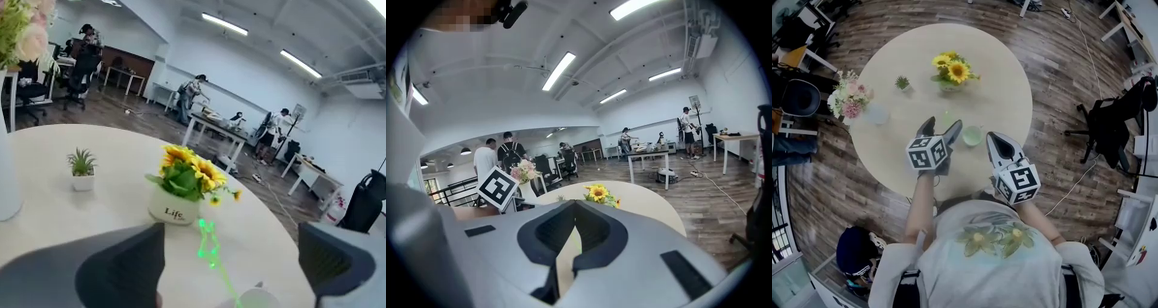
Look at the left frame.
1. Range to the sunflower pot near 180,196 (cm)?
31.8 centimetres, roughly.
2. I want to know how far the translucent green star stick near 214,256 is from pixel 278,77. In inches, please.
About 196.6 inches, straight-line.
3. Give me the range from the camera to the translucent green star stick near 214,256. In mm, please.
The translucent green star stick near 214,256 sits about 283 millimetres away.
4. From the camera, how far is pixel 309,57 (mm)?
Approximately 2619 millimetres.
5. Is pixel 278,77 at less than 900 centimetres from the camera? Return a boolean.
True
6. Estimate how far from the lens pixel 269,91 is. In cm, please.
Roughly 390.0 centimetres.
